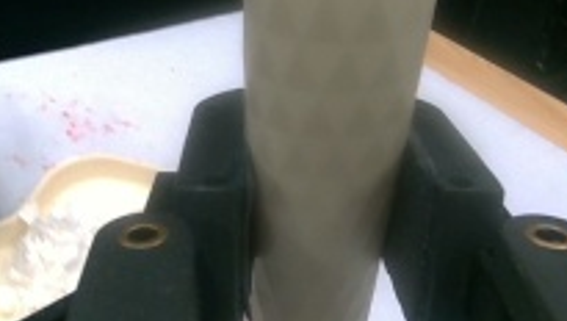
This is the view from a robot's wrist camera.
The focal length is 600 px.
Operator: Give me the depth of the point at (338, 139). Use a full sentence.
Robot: The camera sees the point at (338, 139) at a depth of 81 mm.
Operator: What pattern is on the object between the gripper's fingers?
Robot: It has a faint pattern of repeating triangles.
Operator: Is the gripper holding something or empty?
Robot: Holding something
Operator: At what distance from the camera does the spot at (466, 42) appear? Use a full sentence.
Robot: Looking through the camera, the spot at (466, 42) is about 1545 mm away.
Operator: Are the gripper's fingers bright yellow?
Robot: No, the gripper's fingers are dark grey or black.
